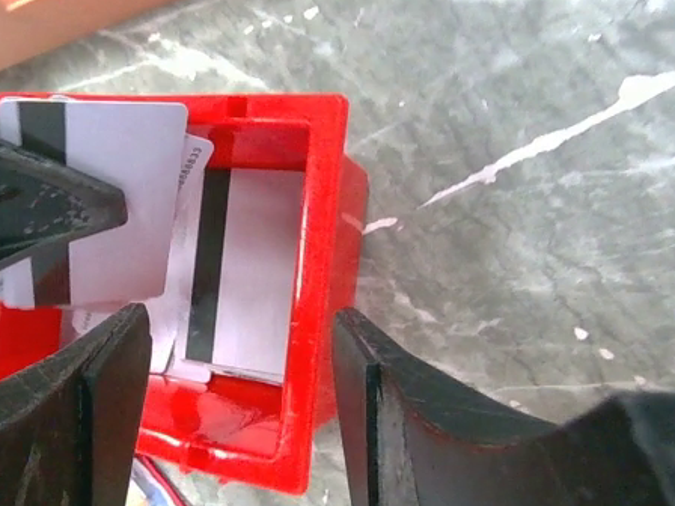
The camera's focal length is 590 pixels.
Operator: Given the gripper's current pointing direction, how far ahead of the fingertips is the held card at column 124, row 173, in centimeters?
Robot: Approximately 5.4 cm.
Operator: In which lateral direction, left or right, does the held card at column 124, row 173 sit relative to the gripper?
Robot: Hmm, left.
